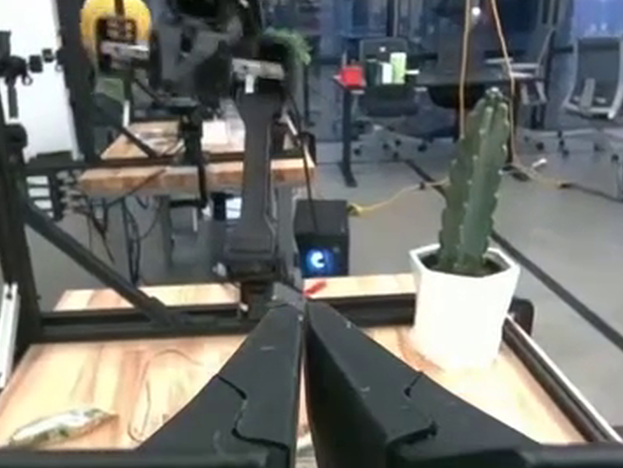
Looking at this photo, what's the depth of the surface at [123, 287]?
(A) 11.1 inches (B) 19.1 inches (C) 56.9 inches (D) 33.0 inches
(D)
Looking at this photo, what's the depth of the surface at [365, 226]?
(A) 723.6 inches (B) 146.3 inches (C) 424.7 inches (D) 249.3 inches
(B)
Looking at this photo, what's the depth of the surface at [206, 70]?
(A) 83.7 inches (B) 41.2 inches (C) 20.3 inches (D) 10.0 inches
(C)
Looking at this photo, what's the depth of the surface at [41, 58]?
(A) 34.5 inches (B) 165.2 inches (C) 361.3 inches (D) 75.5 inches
(D)
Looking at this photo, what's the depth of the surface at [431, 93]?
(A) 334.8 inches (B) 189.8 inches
(B)
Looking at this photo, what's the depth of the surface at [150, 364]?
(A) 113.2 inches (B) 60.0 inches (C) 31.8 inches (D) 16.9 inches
(C)
